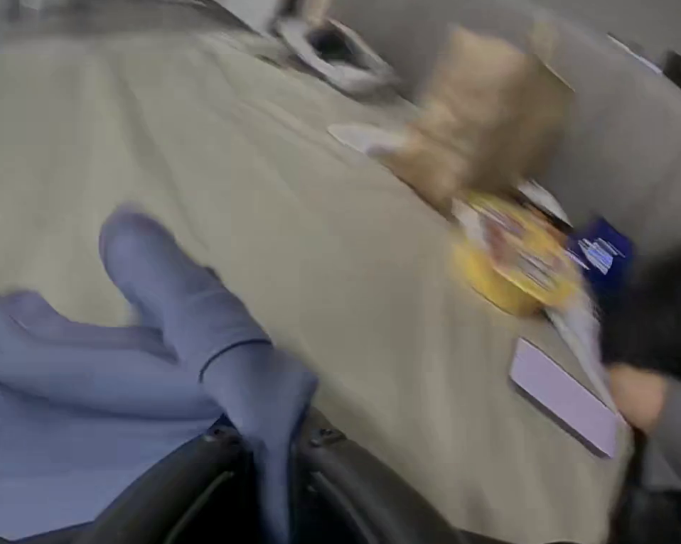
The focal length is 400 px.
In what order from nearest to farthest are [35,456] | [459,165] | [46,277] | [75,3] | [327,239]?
[35,456], [46,277], [327,239], [459,165], [75,3]

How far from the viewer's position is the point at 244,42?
2.380 feet

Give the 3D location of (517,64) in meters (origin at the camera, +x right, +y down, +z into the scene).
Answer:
(0.210, -0.229, 0.398)

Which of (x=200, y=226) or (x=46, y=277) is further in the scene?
(x=200, y=226)

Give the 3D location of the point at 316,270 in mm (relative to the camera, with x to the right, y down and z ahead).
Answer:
(-21, -1, 358)

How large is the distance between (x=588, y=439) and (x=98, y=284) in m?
0.46

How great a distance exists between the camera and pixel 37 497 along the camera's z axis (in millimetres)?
136

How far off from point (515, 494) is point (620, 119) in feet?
1.98

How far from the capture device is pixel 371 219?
444 mm

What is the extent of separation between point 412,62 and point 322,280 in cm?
63.1

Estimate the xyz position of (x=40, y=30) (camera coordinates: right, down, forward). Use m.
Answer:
(-1.655, -1.366, 1.560)

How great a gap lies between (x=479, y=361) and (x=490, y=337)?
1.61 inches

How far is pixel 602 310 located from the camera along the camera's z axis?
501 millimetres

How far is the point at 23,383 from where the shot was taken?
161 millimetres

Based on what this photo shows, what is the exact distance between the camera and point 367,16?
0.79 metres

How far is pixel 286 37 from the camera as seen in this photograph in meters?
0.71

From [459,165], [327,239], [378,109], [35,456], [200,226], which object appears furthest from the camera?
[378,109]

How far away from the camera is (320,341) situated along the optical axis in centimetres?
30.6

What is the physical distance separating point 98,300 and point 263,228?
0.17m

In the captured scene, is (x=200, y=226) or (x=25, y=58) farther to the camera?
(x=25, y=58)

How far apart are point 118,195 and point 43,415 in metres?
0.22

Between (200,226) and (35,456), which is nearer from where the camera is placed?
(35,456)

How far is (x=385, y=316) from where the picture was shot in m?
0.35
